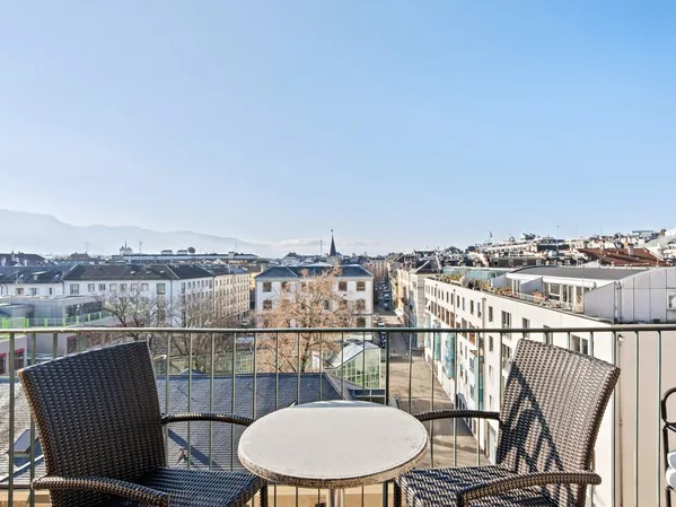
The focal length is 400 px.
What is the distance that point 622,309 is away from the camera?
10969 mm

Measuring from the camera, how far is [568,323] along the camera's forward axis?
11.2 meters

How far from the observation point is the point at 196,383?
9269 mm

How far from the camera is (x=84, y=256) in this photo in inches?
3098

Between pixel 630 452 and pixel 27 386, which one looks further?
pixel 630 452

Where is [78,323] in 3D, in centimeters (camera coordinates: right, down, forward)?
(-1530, 419, 2473)

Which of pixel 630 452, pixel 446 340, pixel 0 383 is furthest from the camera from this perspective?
pixel 446 340

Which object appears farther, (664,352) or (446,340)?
(446,340)

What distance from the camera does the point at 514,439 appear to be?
1.81 meters

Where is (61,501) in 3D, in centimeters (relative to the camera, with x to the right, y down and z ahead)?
(-98, 89, 149)

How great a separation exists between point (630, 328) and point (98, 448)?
2749 millimetres

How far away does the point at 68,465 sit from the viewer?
1.54m

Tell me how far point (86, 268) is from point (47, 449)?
44.4 metres

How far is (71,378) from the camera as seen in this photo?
5.44 feet

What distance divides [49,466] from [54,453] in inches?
1.8

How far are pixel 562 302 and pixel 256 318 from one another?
17796mm

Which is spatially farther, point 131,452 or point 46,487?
point 131,452

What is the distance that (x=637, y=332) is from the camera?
2365 millimetres

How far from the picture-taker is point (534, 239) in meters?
64.3

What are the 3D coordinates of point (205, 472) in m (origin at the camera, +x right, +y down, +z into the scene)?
(-0.59, 0.98, 1.83)

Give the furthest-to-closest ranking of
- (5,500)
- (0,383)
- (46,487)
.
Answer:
(0,383) > (5,500) > (46,487)

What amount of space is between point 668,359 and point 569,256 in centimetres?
2449

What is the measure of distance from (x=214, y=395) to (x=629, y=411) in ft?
31.0
